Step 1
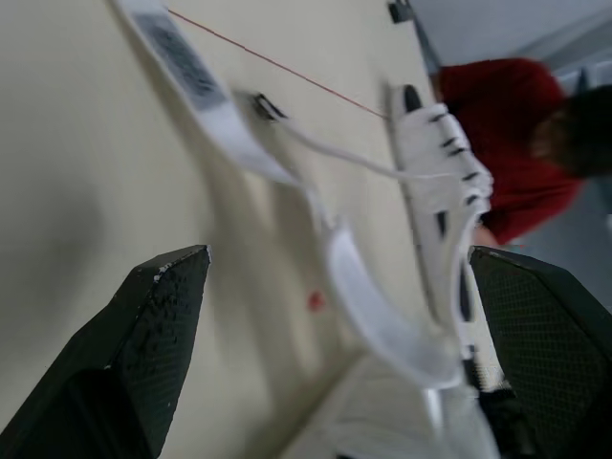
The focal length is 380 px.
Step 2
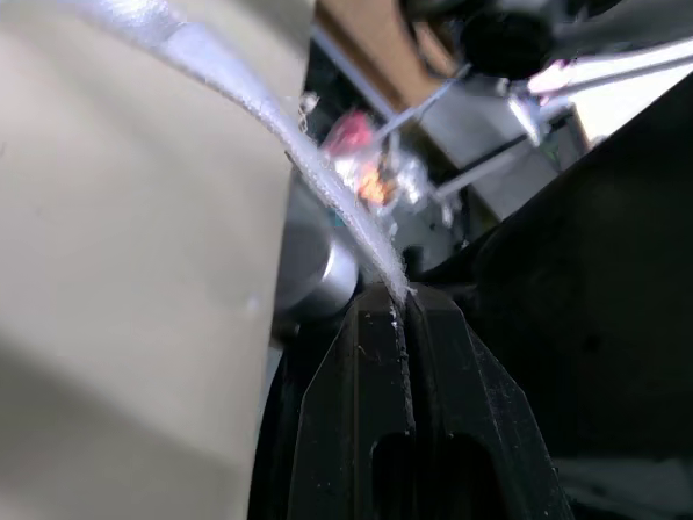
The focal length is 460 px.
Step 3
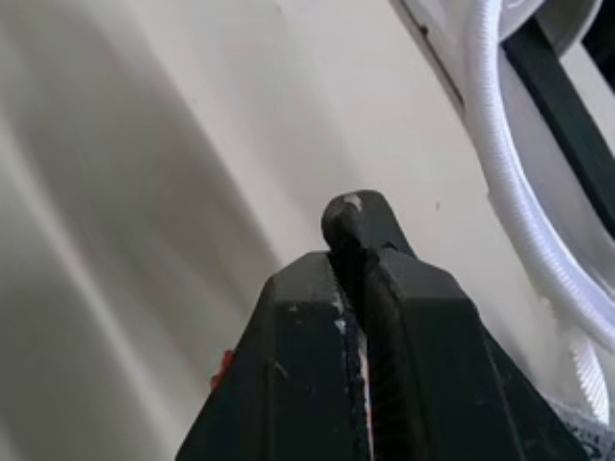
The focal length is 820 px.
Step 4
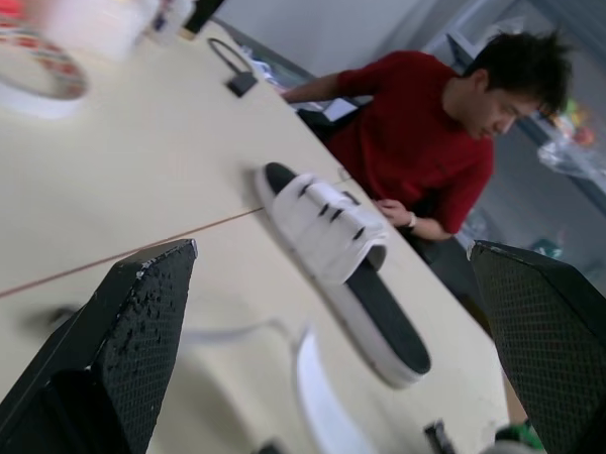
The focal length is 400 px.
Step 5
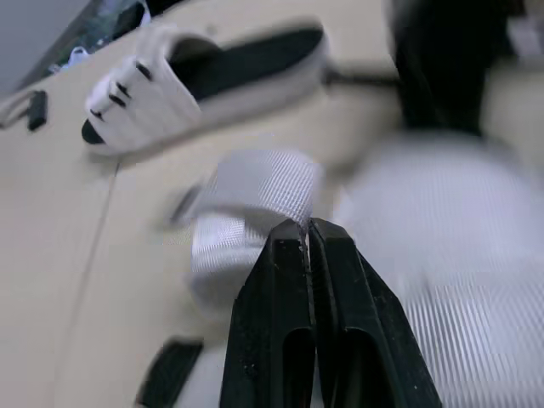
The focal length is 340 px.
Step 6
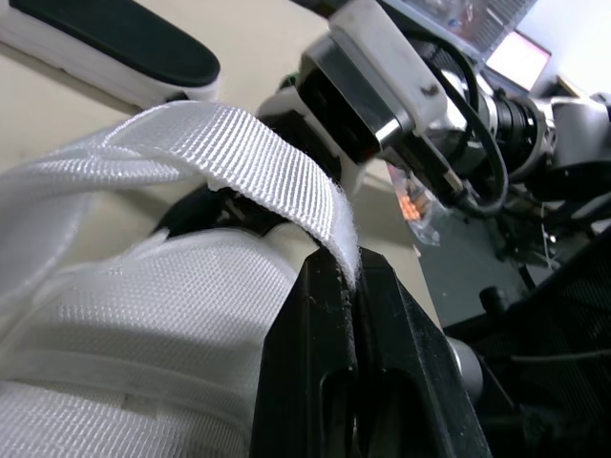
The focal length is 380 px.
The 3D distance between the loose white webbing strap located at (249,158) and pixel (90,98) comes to 190 mm.
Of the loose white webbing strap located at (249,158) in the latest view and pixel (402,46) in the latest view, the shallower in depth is the loose white webbing strap located at (249,158) in the latest view.
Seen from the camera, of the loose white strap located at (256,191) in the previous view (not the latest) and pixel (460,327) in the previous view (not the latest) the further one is the loose white strap located at (256,191) in the previous view (not the latest).
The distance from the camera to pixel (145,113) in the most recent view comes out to 85 mm.
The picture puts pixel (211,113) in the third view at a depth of 175 mm.
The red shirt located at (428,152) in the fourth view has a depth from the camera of 960 mm.
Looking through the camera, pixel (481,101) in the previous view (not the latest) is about 143 mm away.
